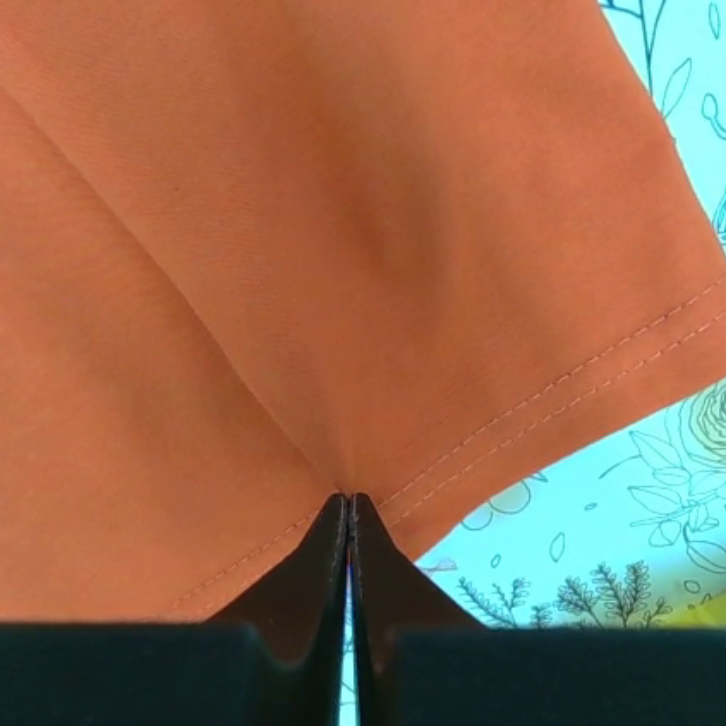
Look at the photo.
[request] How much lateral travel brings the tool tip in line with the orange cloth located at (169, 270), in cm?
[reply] 3.7 cm to the left.
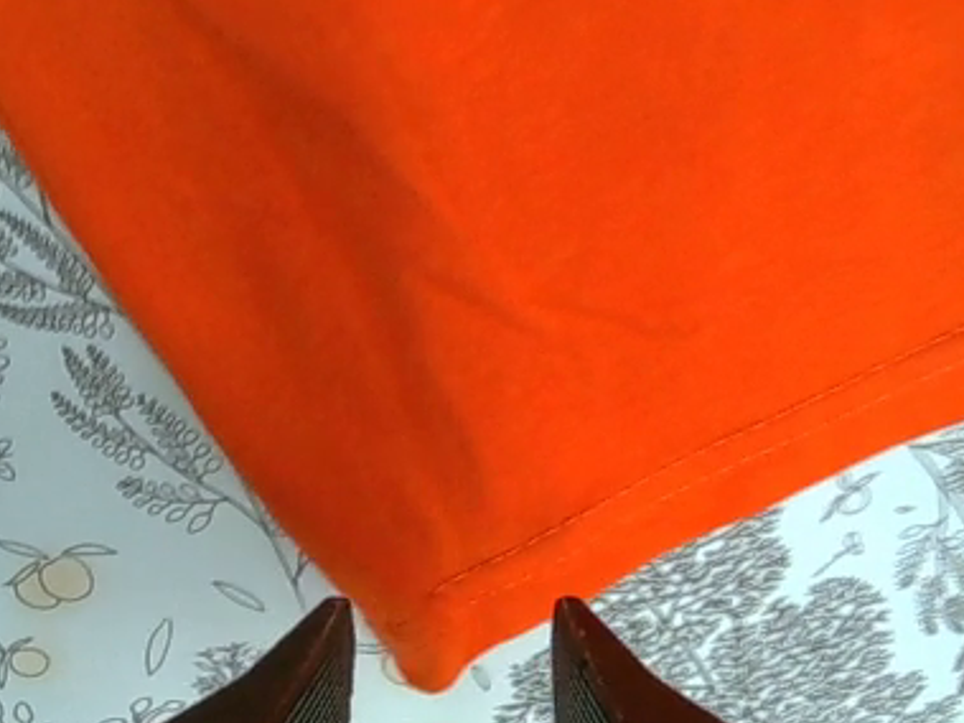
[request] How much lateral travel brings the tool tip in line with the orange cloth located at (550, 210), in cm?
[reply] 1.5 cm to the right.
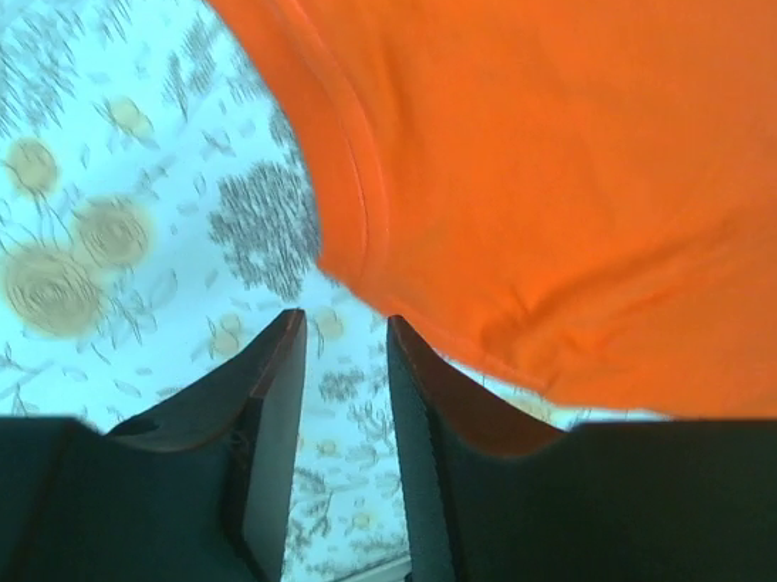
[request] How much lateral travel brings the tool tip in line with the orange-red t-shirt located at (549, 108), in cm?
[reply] 7.5 cm to the right.
